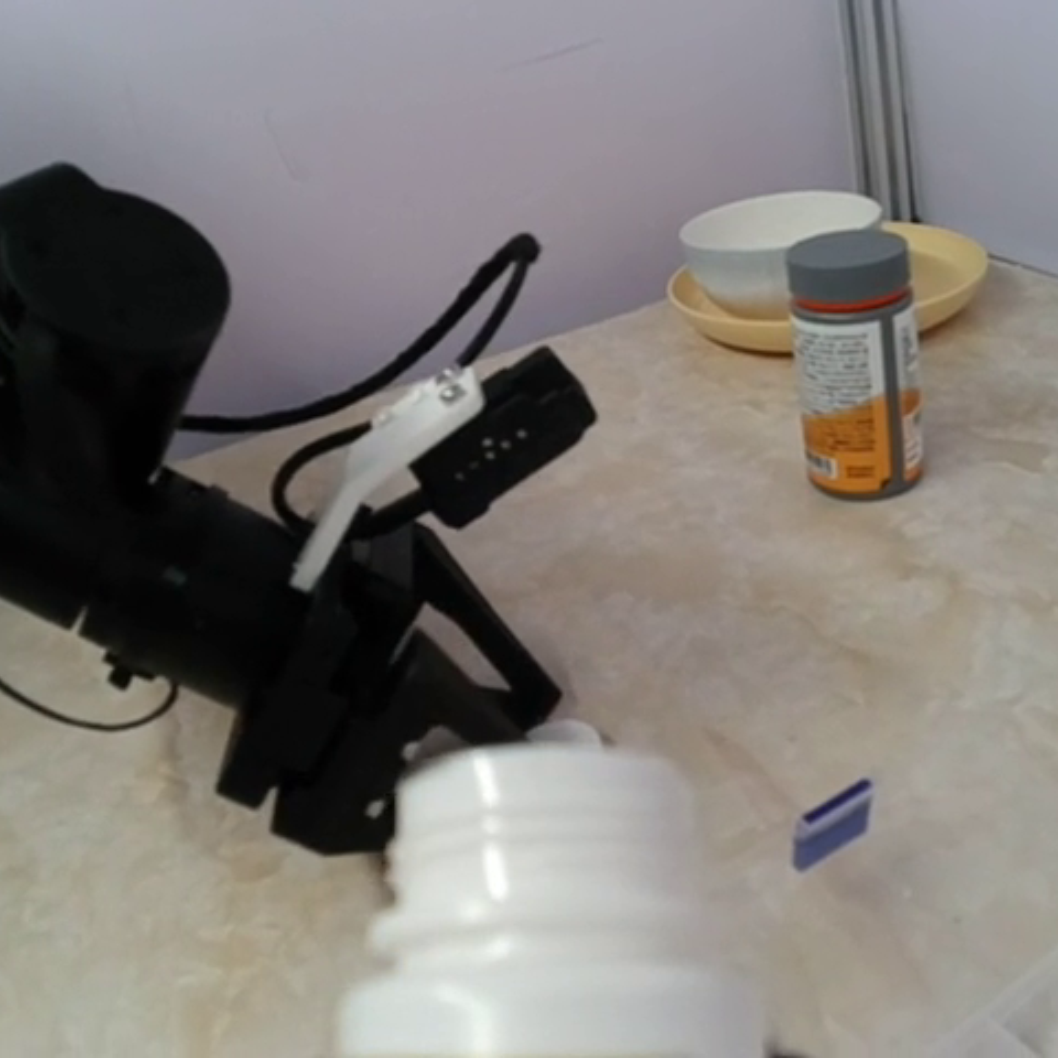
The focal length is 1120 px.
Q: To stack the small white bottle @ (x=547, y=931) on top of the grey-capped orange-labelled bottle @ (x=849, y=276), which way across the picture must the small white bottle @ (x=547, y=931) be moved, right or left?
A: right
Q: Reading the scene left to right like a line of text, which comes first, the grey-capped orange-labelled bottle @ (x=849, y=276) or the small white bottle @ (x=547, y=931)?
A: the small white bottle
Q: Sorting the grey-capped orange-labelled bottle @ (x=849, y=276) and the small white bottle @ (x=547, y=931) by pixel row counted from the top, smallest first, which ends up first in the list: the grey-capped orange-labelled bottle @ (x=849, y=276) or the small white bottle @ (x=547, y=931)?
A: the grey-capped orange-labelled bottle
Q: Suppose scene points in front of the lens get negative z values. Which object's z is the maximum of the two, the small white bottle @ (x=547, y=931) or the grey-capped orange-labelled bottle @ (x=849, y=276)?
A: the small white bottle
